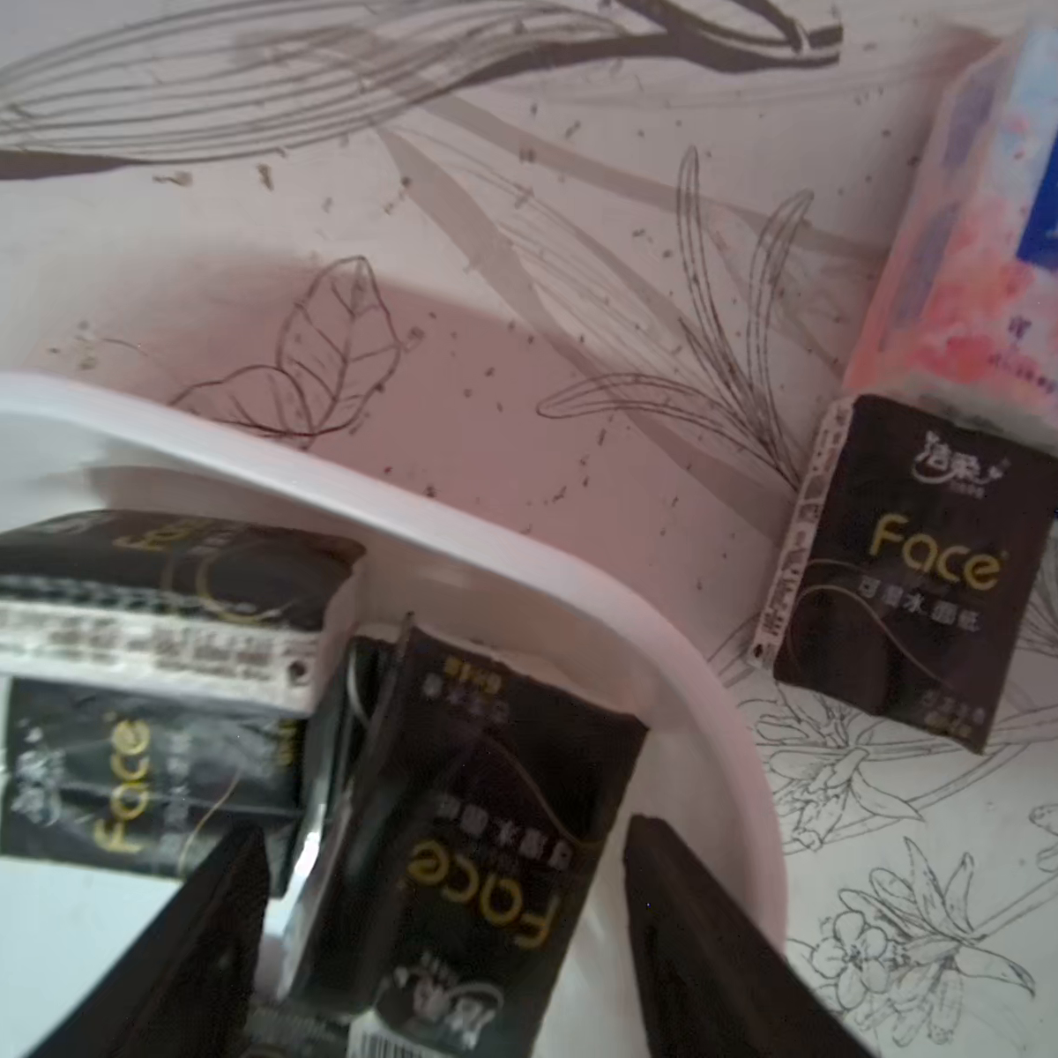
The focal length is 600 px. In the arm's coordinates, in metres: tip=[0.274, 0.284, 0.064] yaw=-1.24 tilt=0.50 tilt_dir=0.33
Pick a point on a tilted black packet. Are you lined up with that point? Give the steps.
Tilted black packet: pixel (495, 731)
Where the gripper would land: (452, 845)
Gap right in the image ≈ 0.007 m
Gap up in the image ≈ 0.018 m
Image right, in the arm's axes = (cos(yaw), sin(yaw)) = (cos(-1.24), sin(-1.24)) = (0.325, -0.946)
Image up, in the arm's axes = (-sin(yaw), cos(yaw)) = (0.946, 0.325)
Move = gap right * image right + gap up * image up = 0.007 * (0.325, -0.946) + 0.018 * (0.946, 0.325) = (0.019, -0.001) m
Goal = tip + move = (0.274, 0.284) + (0.019, -0.001) = (0.293, 0.283) m
Distance to move = sqrt(0.019^2 + (-0.001)^2) = 0.019 m
Lined up (within 0.02 m)? 0.019 < 0.02, so yes
